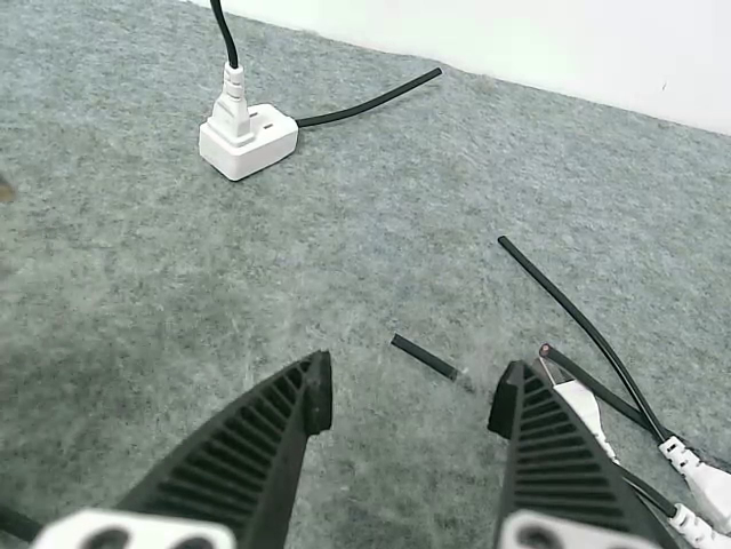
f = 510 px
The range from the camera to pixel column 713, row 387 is two hundred sixty-one millimetres.
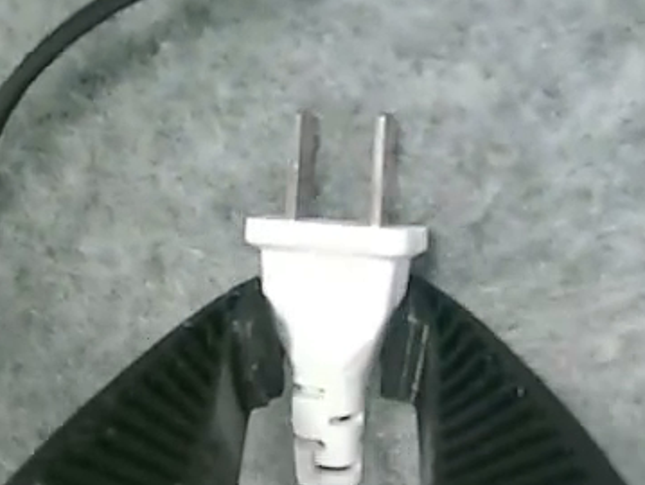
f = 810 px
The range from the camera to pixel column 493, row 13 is one hundred four millimetres.
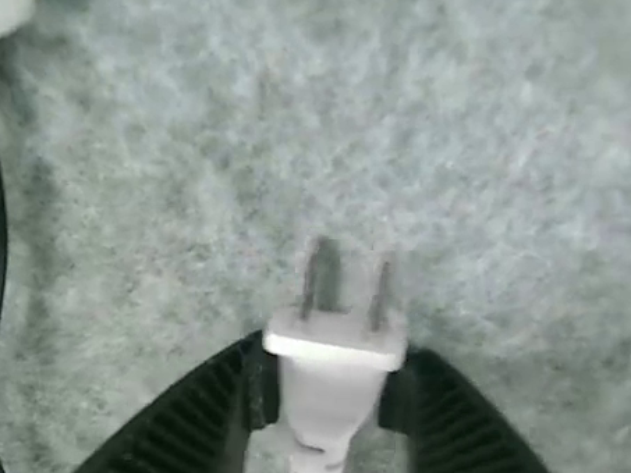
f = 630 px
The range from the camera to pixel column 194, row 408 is one hundred two millimetres.
